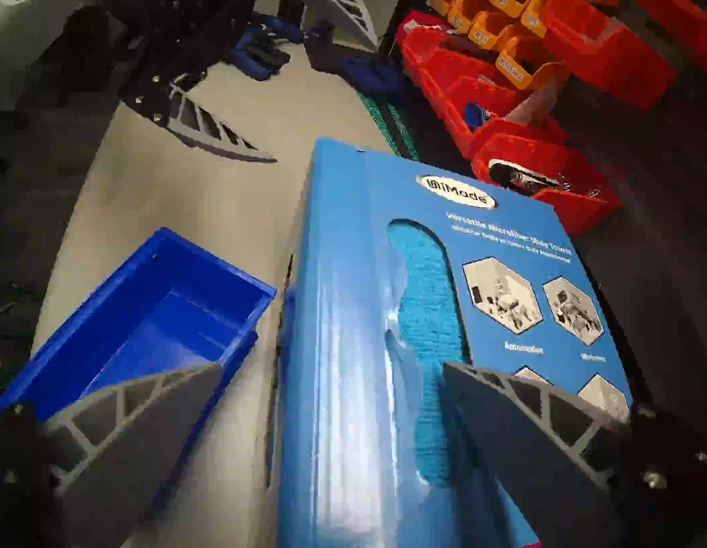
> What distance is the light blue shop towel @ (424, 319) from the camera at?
It's 13.7 centimetres away.
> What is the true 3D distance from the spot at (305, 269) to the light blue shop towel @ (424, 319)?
They're about 5.3 centimetres apart.
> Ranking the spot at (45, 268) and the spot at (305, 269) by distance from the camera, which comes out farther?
My answer is the spot at (45, 268).
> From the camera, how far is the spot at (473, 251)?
The spot at (473, 251) sits about 17.0 centimetres away.
